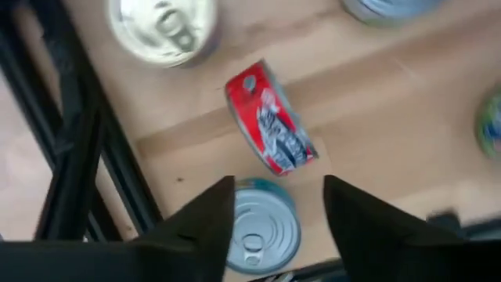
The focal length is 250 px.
Would the red tin seen at <270, 129> remain out ahead of the end effector after it moves 4.5 centimetres forward? Answer yes or no.
Answer:
Yes.
